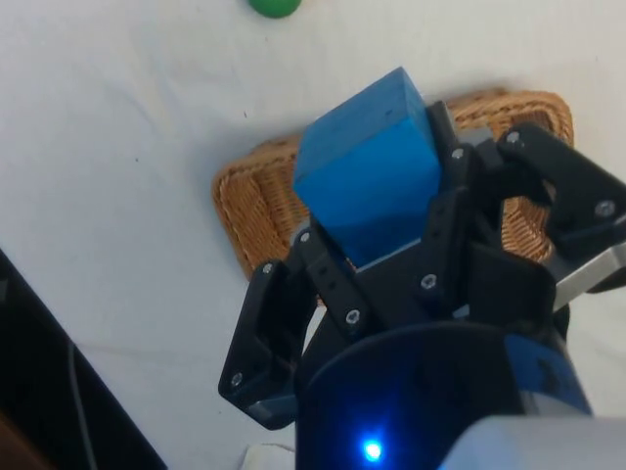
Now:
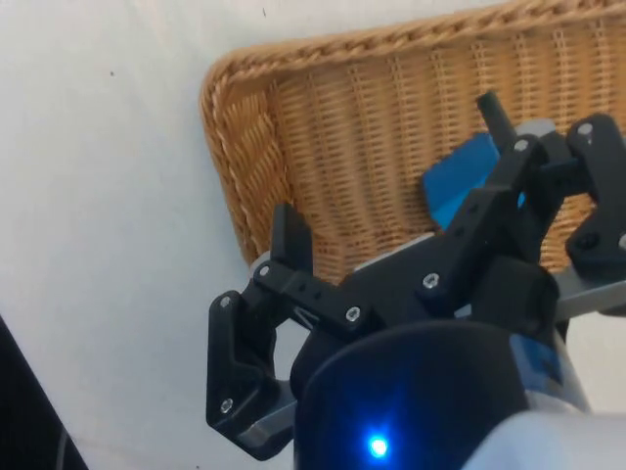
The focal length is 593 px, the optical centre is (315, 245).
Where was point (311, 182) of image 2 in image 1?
[288, 219]
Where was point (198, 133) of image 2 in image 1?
[203, 192]
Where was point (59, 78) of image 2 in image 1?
[97, 165]
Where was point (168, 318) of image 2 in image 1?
[190, 314]
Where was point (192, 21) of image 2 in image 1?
[193, 122]
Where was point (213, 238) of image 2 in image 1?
[219, 258]
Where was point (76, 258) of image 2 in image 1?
[117, 281]
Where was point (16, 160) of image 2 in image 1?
[67, 220]
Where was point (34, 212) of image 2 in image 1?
[84, 253]
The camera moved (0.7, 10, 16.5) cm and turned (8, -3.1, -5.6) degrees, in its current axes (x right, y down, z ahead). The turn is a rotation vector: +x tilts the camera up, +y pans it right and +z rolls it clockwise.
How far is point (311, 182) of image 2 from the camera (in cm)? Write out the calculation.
In image 1: (288, 219)
Lens distortion: small
Corrected for the turn = (288, 219) rotated by (-8, 3.1, 5.6) degrees = (319, 301)
Disparity in y = 301 - 182 = 119 px
Pixels from centre = 301 - 245 = 56 px
Depth = (focal length * move down - pixels from centre * move ahead) / disparity = (593 * 10 - 56 * 16.5) / 119 = (5930 - 924) / 119 = 5006 / 119 = 42.1 cm
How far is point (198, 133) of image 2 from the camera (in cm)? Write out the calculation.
In image 1: (203, 192)
Lens distortion: small
Corrected for the turn = (203, 192) rotated by (-8, 3.1, 5.6) degrees = (238, 266)
Disparity in y = 266 - 133 = 133 px
Pixels from centre = 266 - 245 = 21 px
Depth = (focal length * move down - pixels from centre * move ahead) / disparity = (593 * 10 - 21 * 16.5) / 133 = (5930 - 346.5) / 133 = 5583.5 / 133 = 42.0 cm
